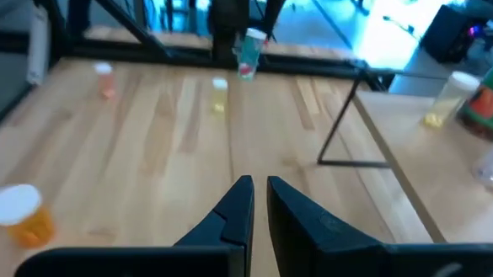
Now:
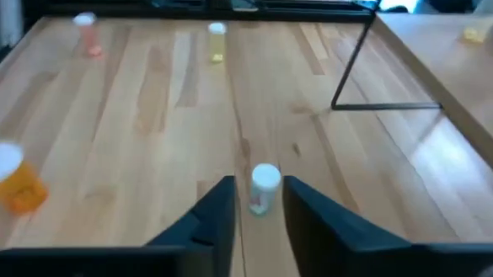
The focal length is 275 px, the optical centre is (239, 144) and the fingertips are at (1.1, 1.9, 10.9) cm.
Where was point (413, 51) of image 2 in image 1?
[379, 130]
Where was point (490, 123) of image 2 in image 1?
[434, 207]
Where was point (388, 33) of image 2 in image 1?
[362, 109]
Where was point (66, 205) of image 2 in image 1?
[72, 242]
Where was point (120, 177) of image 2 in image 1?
[123, 216]
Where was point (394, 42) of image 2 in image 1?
[367, 120]
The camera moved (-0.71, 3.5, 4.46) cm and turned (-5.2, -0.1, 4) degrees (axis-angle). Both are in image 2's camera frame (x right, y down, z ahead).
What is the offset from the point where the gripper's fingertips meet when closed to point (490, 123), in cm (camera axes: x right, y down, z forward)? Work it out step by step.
In image 1: (434, 207)
Lens distortion: small
Corrected for the turn = (434, 207) rotated by (5.2, 0.1, -4) degrees = (435, 168)
Disparity in x = 435 - 490 = -55 px
Pixels from centre = 435 - 239 = 196 px
Depth = (focal length * move right - pixels from centre * move ahead) / disparity = (275 * (-0.71) - 196 * 4.46) / (-55) = (-195.25 - 874.16) / (-55) = -1069.41 / (-55) = 19.4 cm
Right of the camera ≈ 18.0 cm
Down from the camera ≈ -1.5 cm
Offset = (right, down, depth) - fingertips = (18.0, -1.5, 19.4) - (1.1, 1.9, 10.9) = (16.9, -3.4, 8.5) cm
If I closed now, would that point be between the fingertips? no
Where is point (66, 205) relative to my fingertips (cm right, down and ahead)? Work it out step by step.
In image 1: (72, 242)
Lens distortion: small
Corrected for the turn = (72, 242) rotated by (5.2, 0.1, -4) degrees = (84, 226)
Disparity in y = 226 - 205 = 21 px
Pixels from centre = 226 - 144 = 82 px
Depth = (focal length * move down - pixels from centre * move ahead) / disparity = (275 * 3.5 - 82 * 4.46) / 21 = (962.5 - 365.72) / 21 = 596.78 / 21 = 28.4 cm
Right of the camera ≈ -18.1 cm
Down from the camera ≈ 6.4 cm
Offset = (right, down, depth) - fingertips = (-18.1, 6.4, 28.4) - (1.1, 1.9, 10.9) = (-19.2, 4.5, 17.5) cm
If I closed now, would that point be between the fingertips? no
